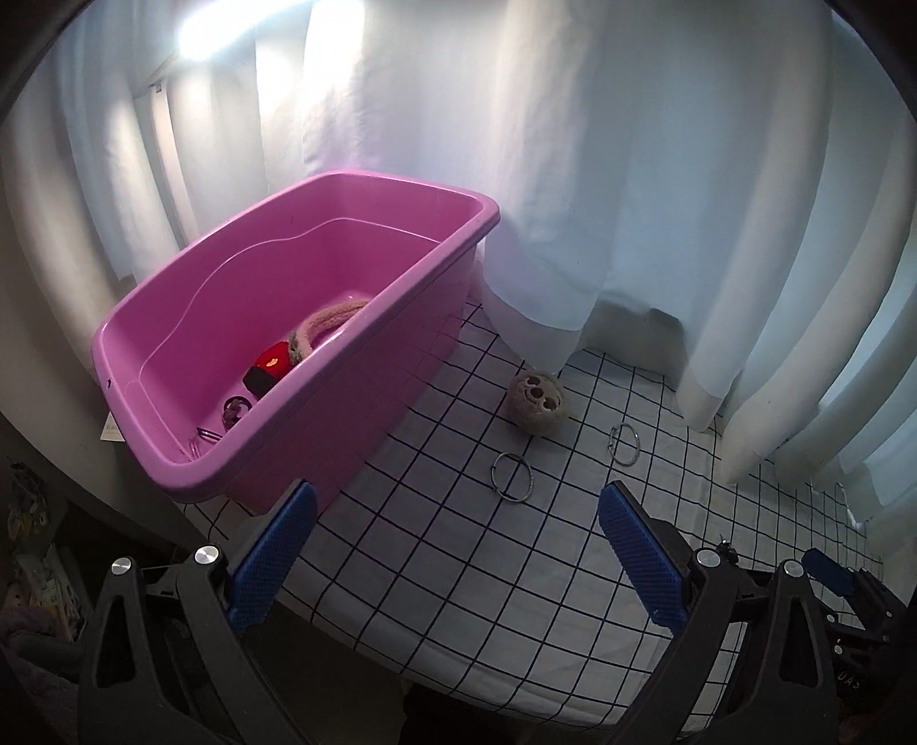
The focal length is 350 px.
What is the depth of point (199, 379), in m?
0.32
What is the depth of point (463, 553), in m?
0.29
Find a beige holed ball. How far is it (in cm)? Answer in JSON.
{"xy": [537, 403], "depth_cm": 34.5}
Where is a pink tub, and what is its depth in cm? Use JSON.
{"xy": [367, 413], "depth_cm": 28.5}
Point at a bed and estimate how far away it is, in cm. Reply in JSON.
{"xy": [459, 579], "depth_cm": 27.3}
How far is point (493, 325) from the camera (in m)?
0.46
